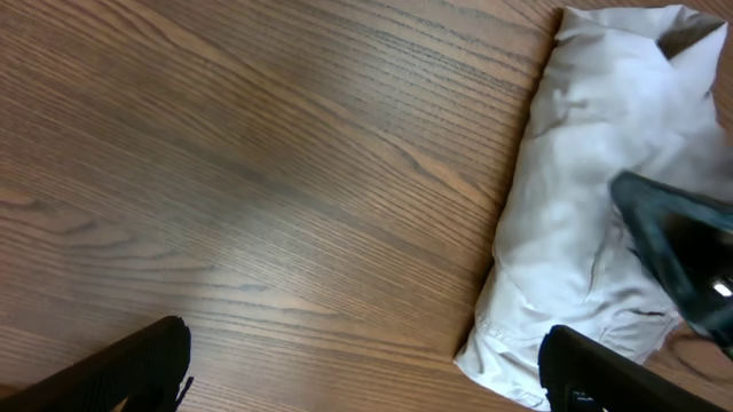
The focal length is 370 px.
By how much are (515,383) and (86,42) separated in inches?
16.91

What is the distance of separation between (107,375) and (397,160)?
0.829ft

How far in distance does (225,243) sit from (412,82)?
0.197 m

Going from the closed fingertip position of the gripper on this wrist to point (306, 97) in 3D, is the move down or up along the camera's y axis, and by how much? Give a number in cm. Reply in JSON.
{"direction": "up", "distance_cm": 11.4}

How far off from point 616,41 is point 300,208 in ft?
0.846

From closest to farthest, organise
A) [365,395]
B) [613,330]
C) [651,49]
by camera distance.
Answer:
1. [651,49]
2. [613,330]
3. [365,395]

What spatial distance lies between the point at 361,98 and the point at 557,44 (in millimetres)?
155

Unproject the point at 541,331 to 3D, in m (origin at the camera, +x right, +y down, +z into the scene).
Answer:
(0.144, 0.103, 0.308)

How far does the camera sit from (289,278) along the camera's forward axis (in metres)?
0.324

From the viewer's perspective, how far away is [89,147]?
0.267 m

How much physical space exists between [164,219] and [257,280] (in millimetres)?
90

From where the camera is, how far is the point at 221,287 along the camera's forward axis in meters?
0.320

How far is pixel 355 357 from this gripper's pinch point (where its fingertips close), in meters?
0.292

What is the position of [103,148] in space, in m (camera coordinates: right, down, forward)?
(-0.192, -0.043, 0.268)

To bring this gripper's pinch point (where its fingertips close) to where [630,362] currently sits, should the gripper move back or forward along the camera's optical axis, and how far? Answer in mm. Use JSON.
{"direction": "back", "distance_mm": 24}

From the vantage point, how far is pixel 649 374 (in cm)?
6.7

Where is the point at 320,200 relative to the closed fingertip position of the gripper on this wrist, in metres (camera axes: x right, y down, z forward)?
(-0.038, -0.039, 0.208)

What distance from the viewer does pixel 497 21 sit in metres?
0.271

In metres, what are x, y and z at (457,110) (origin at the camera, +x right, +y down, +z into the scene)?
(0.070, -0.076, 0.291)

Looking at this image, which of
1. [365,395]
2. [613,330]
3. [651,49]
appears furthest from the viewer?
[365,395]

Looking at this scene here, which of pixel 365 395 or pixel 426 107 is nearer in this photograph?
pixel 426 107

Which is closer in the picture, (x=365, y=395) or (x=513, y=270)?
(x=513, y=270)

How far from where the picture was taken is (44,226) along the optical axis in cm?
28.3

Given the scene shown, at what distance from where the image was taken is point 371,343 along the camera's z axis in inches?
14.21

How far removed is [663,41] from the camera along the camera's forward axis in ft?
0.887

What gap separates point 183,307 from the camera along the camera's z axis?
0.322 m

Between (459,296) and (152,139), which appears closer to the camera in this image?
(152,139)
